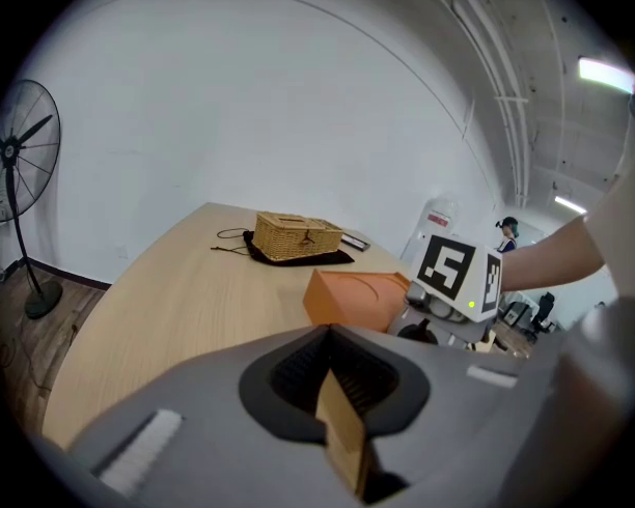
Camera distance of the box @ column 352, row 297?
9.8 inches
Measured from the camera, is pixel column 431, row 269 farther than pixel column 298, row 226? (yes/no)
no
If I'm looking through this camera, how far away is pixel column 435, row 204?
46.7 inches
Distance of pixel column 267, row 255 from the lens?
15.5 inches
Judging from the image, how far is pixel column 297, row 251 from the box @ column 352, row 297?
9.1 inches
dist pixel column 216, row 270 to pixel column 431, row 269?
14.8 inches
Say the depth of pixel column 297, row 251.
17.1 inches
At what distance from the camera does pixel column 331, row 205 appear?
38.3 inches
